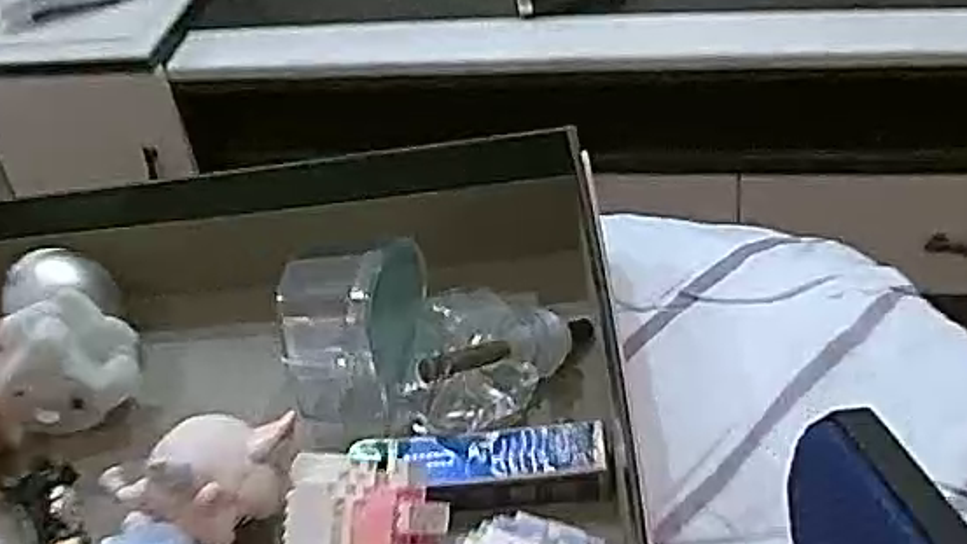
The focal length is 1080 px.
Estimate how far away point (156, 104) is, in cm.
126.3
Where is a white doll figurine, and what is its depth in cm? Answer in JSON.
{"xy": [212, 473], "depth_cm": 29.8}
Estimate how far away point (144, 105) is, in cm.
127.3
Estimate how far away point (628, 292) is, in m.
0.376
